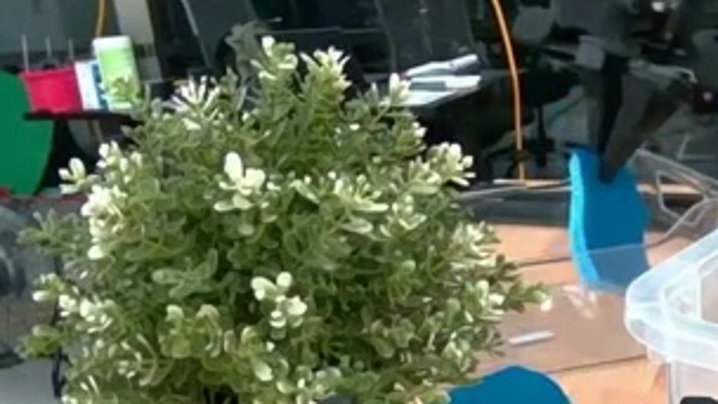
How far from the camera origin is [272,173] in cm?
27.7

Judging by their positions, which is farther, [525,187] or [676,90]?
[525,187]

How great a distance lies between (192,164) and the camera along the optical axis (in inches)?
10.59

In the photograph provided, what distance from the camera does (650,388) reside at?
17.53 inches

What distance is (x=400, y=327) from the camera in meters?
0.28

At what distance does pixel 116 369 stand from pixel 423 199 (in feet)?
0.41

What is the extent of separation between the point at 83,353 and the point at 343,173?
112 mm

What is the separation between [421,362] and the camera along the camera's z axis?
276mm

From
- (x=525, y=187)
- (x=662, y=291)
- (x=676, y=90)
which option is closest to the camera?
(x=662, y=291)

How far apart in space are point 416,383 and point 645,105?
0.32 meters

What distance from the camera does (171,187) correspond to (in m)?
0.27

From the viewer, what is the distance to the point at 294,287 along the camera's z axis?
0.27m

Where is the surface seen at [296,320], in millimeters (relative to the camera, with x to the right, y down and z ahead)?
(-21, 40, 262)

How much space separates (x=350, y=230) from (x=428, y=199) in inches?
1.27

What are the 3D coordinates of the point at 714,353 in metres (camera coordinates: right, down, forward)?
(0.094, 0.039, 0.189)

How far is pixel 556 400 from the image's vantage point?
0.43 metres

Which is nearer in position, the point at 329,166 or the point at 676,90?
the point at 329,166

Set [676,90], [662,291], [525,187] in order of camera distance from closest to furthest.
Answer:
[662,291]
[676,90]
[525,187]

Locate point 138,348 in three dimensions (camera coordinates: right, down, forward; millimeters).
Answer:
(-76, 52, 274)

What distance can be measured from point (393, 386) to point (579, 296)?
0.35m

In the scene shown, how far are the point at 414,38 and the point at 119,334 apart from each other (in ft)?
9.47

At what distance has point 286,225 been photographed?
0.27 meters
